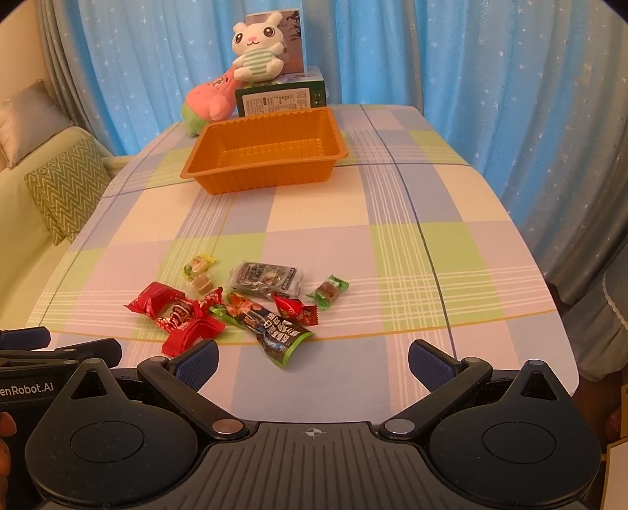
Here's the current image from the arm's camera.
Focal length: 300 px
Prompt: quick one: in the image, would the empty orange tray seen at (262, 172) go down or up to get to the grey foil pack?
Response: down

Prompt: Is the grey foil pack at a smaller or larger distance from the camera than the white plush rabbit? Say closer or farther.
Response: closer

Prompt: Please state how far the white plush rabbit seen at (257, 47) has to travel left/right, up/down and forward/back, in directions relative to the camera, to get to the empty orange tray seen at (262, 172).
Response: right: 1.7 in, down: 13.4 in, back: 2.5 in

